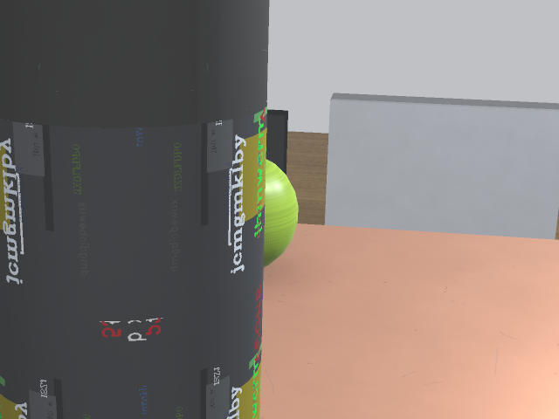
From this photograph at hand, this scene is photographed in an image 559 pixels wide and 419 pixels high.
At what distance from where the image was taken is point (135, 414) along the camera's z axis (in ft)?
0.807

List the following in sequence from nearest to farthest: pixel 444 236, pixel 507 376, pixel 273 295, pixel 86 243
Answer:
1. pixel 86 243
2. pixel 507 376
3. pixel 273 295
4. pixel 444 236

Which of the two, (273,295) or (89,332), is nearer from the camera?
(89,332)

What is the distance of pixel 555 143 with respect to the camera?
2397mm

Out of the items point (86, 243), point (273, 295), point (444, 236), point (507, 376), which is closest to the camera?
point (86, 243)

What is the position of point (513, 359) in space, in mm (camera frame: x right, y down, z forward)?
(121, 77, 452)

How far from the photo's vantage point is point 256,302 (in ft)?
0.884

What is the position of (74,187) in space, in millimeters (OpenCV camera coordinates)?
(-53, -6, 226)

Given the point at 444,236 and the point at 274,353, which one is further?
the point at 444,236

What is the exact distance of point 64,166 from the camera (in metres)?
0.225

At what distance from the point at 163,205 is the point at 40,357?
2.23 inches

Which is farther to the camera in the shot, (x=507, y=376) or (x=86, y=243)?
(x=507, y=376)

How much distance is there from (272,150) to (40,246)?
3486 millimetres

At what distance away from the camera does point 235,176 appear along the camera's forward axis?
24.4 centimetres

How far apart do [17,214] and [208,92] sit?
0.061m

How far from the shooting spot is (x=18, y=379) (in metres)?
0.250

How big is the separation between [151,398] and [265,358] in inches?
7.99

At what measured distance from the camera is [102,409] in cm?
24.4

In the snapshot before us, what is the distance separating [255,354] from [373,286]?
0.913 feet

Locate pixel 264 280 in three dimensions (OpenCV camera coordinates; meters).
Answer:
(-0.010, 0.045, 0.550)

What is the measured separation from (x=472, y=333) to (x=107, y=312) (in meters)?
0.292

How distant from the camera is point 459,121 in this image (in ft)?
7.911

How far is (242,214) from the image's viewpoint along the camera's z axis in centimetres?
25.1
